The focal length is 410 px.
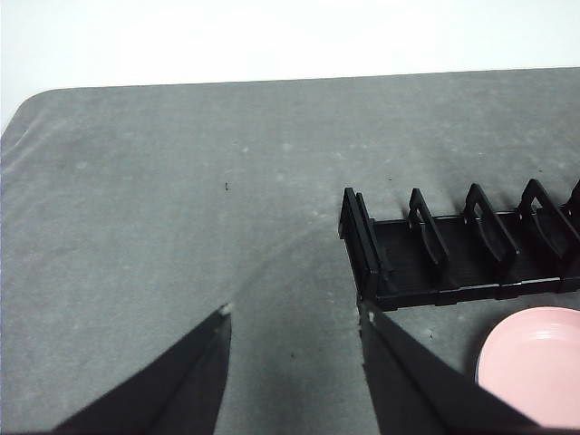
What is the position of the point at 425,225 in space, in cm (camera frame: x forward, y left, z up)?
(45.6, -14.2, -0.8)

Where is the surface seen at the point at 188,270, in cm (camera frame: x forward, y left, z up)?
(48.0, 12.6, -6.1)

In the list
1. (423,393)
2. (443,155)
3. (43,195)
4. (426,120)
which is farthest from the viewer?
(426,120)

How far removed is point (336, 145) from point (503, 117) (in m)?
0.30

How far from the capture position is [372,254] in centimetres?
40.1

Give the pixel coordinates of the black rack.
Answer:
(453,255)

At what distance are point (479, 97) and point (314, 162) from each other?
351 millimetres

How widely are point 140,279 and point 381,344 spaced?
42.4 cm

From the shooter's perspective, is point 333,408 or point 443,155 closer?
point 333,408

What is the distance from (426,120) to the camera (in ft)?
2.26

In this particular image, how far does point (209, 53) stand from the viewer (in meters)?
0.73

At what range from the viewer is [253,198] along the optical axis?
22.06 inches

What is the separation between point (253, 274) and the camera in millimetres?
477

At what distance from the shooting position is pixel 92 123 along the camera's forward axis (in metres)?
0.67

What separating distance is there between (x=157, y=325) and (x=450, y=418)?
1.346 feet

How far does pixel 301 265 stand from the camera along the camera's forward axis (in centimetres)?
48.7

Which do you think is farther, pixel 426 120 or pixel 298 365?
pixel 426 120

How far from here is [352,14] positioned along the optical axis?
0.70 meters
